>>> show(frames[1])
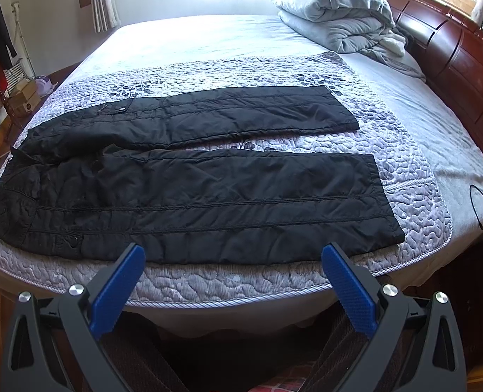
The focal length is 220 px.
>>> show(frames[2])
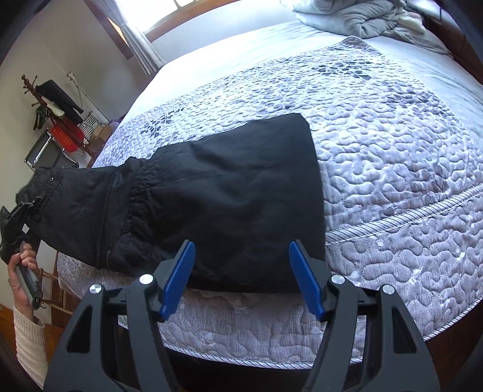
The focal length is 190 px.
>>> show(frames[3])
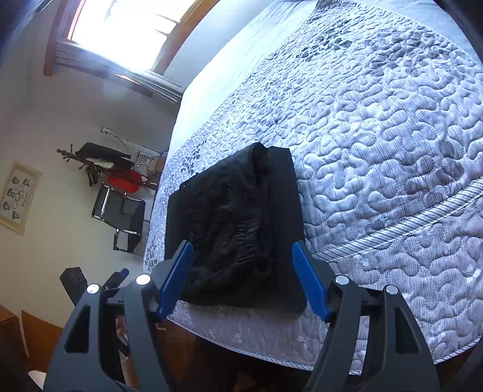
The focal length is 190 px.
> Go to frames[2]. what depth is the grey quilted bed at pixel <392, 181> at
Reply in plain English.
The camera is separated from the grey quilted bed at pixel <392, 181> by 18.6 cm.
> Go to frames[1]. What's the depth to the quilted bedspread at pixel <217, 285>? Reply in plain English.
From the lens, the quilted bedspread at pixel <217, 285> is about 28.2 cm away.
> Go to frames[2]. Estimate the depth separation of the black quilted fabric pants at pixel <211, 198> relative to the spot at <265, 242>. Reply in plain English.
The black quilted fabric pants at pixel <211, 198> is more remote from the camera than the spot at <265, 242> by 2.7 cm.
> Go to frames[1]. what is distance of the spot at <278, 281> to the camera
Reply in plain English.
The camera sees the spot at <278, 281> at a depth of 29.0 cm.
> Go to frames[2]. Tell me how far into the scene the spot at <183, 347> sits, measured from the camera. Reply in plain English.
The distance from the camera to the spot at <183, 347> is 18.6 cm.
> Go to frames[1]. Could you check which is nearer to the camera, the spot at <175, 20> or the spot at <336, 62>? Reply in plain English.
In the comparison between the spot at <175, 20> and the spot at <336, 62>, the closer to the camera is the spot at <336, 62>.
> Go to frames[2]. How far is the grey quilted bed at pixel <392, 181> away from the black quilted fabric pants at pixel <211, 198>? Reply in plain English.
The distance separating the grey quilted bed at pixel <392, 181> and the black quilted fabric pants at pixel <211, 198> is roughly 23.5 cm.
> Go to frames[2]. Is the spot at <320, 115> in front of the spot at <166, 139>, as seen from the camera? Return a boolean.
true
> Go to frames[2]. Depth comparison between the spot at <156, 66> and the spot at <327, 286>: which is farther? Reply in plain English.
Between the spot at <327, 286> and the spot at <156, 66>, the one that lies farther from the camera is the spot at <156, 66>.
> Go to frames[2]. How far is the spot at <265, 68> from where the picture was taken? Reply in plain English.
The depth of the spot at <265, 68> is 50.6 cm.
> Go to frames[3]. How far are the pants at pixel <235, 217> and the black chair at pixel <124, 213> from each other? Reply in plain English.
As the crow flies, the pants at pixel <235, 217> to the black chair at pixel <124, 213> is 227.3 cm.
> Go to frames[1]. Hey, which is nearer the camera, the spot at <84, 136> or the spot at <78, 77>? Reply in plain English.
From the camera's viewpoint, the closer of the spot at <84, 136> and the spot at <78, 77> is the spot at <84, 136>.
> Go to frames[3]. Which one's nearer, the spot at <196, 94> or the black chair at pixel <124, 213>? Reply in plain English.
Between the black chair at pixel <124, 213> and the spot at <196, 94>, the nearer to the camera turns out to be the spot at <196, 94>.
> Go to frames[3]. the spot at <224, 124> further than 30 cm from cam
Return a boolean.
true
